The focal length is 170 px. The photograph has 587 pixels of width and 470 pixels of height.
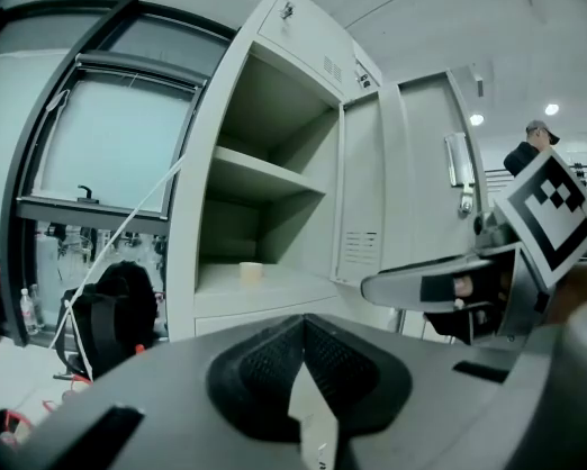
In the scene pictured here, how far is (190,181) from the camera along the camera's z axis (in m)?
0.17

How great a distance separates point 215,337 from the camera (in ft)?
0.24

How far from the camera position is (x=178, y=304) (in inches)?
6.42

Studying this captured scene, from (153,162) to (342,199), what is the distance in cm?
92.3

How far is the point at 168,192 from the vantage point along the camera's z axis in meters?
0.70

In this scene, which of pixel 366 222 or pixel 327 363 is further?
pixel 366 222

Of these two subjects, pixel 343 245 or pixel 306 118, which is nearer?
pixel 343 245

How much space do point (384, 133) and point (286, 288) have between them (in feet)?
1.08

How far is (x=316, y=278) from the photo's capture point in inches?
13.92

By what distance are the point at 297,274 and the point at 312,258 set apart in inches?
2.18

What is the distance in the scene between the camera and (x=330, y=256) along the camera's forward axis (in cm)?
35.6

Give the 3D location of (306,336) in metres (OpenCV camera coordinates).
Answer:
(0.008, 0.066, 0.100)

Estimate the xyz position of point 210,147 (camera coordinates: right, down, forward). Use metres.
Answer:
(-0.101, -0.105, 0.182)

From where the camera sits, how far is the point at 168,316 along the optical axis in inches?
6.13

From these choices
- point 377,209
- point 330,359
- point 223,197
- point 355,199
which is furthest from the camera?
point 223,197

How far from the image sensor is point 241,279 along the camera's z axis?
0.28m

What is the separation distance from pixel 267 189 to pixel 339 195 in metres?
0.18

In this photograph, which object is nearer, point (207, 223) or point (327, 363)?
point (327, 363)

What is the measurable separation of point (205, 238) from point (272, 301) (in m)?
0.42

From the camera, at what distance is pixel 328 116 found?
1.316ft

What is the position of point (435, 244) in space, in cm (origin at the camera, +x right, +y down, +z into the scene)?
(21.4, 1.5, 20.9)

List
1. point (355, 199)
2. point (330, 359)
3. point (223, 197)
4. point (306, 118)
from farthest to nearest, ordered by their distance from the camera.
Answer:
point (223, 197) → point (306, 118) → point (355, 199) → point (330, 359)

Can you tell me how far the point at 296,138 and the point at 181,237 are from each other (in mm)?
493
